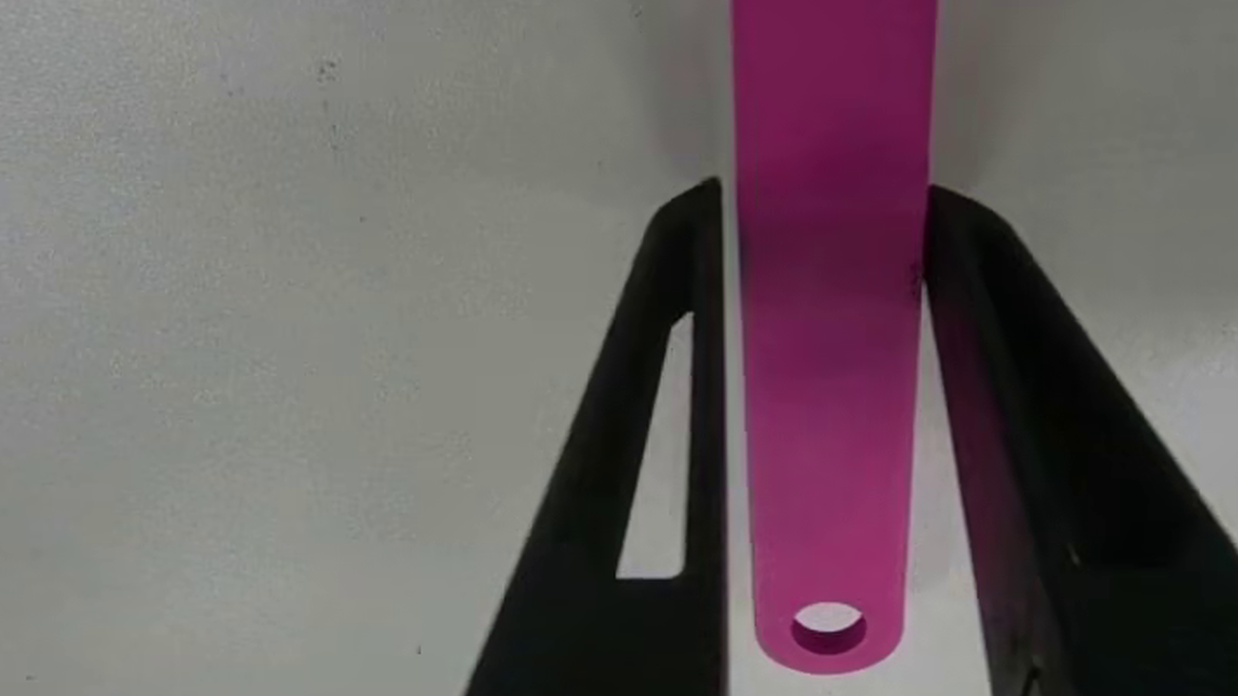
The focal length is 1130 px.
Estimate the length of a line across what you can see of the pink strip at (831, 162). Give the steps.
Physical span ≈ 1.8 cm
Opposite edges: (738, 162), (927, 162)
Span in pixels = 927 − 738 = 189 px
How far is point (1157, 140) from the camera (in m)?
0.123
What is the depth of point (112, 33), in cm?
12.1
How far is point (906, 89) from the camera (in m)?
0.104
